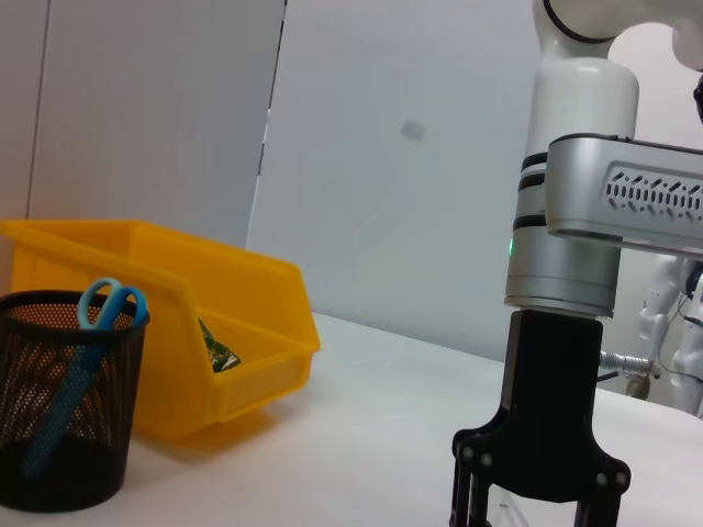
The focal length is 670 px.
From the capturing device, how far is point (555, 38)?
1.284 ft

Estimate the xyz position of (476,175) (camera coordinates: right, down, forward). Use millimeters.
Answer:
(164, -114, 835)

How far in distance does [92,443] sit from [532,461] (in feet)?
0.767

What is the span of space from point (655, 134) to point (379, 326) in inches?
71.32

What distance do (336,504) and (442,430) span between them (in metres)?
0.176

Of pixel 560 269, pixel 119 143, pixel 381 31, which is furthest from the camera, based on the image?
pixel 381 31

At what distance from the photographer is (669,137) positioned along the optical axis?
7.481 ft

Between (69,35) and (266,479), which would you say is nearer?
(266,479)

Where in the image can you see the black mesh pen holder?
(66, 440)

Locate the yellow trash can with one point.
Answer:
(166, 265)

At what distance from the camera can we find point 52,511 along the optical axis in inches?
14.29

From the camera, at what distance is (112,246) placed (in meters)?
0.603

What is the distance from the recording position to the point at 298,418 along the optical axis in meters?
0.546

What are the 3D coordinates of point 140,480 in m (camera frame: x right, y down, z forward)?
(-0.124, 0.131, 0.412)

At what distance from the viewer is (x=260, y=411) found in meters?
0.547

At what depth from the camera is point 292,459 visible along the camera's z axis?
1.556 feet

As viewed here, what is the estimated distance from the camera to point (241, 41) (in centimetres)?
79.0

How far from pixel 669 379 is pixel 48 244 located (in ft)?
5.387

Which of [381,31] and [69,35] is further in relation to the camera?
[381,31]
